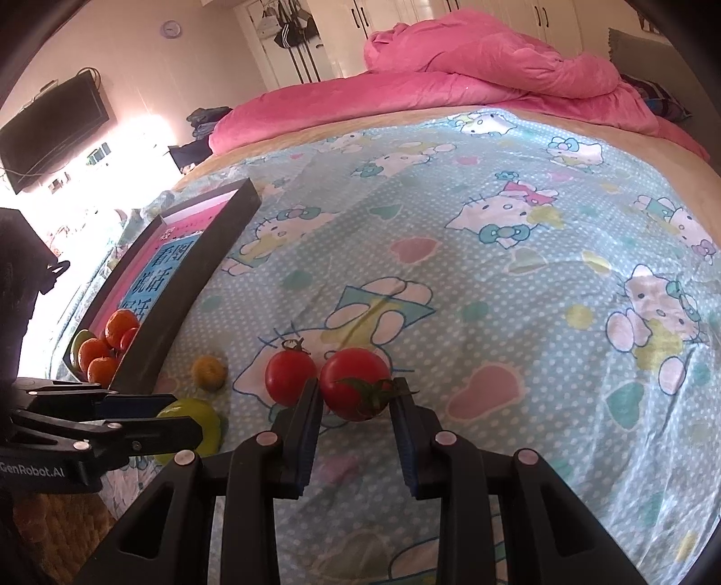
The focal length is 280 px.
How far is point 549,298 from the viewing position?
0.135 meters

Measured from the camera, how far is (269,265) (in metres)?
0.223

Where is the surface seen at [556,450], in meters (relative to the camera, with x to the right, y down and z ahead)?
(0.085, 0.058, 0.085)

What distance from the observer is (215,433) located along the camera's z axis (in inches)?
5.19

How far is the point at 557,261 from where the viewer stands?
0.150 m

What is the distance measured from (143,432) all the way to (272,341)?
0.103 meters

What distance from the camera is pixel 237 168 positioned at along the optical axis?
461 millimetres

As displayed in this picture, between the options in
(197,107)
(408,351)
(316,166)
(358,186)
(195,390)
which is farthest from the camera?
(197,107)

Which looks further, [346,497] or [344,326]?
[344,326]

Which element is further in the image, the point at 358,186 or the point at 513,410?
the point at 358,186

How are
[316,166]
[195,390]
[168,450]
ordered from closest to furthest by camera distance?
[168,450] → [195,390] → [316,166]

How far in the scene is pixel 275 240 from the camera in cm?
25.3

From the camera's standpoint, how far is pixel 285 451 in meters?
0.074

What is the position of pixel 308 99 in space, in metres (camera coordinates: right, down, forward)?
(-0.137, -0.600, 0.587)

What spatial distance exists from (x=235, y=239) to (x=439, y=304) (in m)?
0.241

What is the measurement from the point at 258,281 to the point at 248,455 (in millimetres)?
170

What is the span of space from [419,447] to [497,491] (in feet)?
0.093

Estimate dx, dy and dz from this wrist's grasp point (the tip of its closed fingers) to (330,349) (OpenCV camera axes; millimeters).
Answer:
(-17, -16, 34)

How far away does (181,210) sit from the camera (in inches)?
14.21

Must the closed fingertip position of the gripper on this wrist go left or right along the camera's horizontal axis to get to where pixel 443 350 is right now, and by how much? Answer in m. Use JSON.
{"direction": "right", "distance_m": 0.044}

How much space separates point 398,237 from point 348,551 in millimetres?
205

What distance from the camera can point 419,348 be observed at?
0.146 meters

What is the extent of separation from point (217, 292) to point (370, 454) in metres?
0.190

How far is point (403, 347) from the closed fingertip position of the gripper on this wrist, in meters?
0.037

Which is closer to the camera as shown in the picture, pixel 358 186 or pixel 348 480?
pixel 348 480

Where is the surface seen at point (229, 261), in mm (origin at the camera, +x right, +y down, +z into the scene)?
(-127, -53, 251)

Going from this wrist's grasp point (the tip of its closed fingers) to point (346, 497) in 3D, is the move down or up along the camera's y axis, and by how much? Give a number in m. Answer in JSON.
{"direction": "down", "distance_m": 0.044}
